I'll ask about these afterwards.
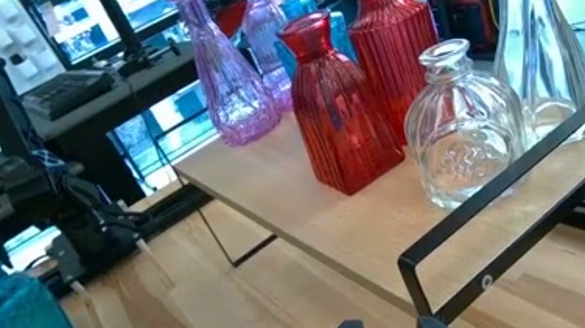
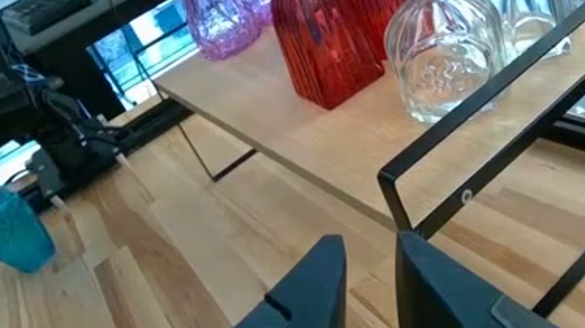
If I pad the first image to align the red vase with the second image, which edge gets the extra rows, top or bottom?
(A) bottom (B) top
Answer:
A
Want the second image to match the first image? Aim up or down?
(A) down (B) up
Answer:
B
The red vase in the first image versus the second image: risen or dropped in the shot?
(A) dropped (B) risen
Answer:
A
